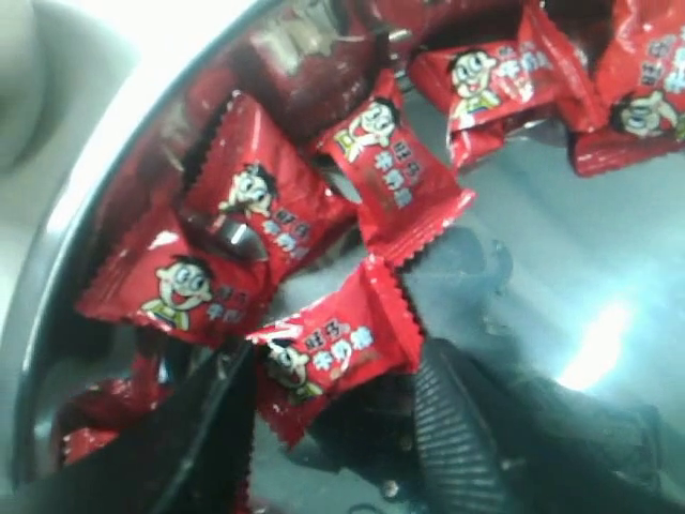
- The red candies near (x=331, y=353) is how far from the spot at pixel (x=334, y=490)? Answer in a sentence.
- The estimated distance from the red candies near (x=331, y=353) to the spot at pixel (x=334, y=490) is 3.9 cm.
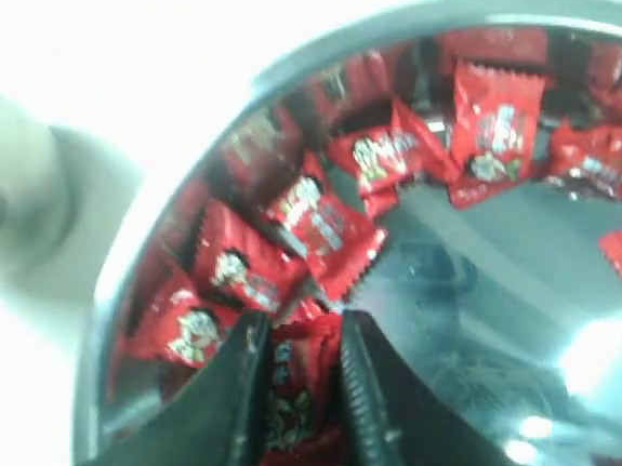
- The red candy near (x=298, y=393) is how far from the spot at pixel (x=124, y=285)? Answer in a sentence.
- The estimated distance from the red candy near (x=298, y=393) to the spot at pixel (x=124, y=285) is 8.5 cm.
